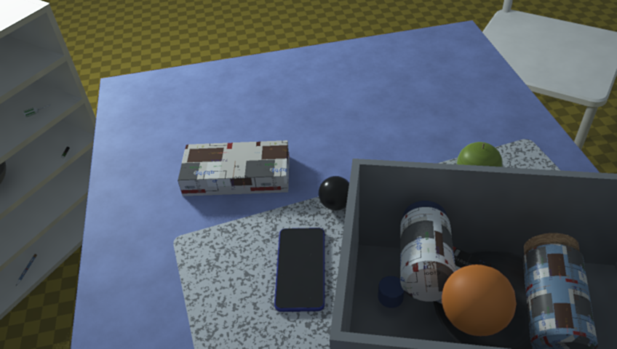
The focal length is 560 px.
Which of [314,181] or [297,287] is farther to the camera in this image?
[314,181]

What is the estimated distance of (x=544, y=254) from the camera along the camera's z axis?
664 mm

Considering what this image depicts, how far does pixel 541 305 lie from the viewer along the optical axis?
634 mm

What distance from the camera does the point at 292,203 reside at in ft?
2.982

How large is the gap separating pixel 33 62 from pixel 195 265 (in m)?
1.088

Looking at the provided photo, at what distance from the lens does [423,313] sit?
749 millimetres

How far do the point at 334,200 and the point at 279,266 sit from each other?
5.22 inches

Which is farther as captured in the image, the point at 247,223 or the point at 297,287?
the point at 247,223

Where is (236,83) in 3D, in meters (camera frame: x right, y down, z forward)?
(-0.150, -0.187, 1.155)

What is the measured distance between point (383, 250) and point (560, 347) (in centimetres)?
27.9

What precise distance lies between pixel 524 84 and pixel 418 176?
0.508 metres

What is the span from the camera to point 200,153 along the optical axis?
950 millimetres

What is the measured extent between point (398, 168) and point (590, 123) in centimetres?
122.0

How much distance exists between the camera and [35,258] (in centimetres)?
187.8

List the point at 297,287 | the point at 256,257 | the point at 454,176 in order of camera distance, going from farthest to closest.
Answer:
the point at 256,257 → the point at 297,287 → the point at 454,176

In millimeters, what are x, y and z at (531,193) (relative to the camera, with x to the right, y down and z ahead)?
(284, 24, 712)

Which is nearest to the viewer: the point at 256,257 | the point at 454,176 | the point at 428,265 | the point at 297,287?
the point at 428,265

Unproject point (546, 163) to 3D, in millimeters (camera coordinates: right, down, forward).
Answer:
(399, -18, 940)

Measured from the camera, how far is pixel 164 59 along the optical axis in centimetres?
274.6

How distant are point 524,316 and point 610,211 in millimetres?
173

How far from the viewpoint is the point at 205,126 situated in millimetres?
1061

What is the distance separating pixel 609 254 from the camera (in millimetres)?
772

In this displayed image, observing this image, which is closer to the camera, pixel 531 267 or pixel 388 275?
pixel 531 267
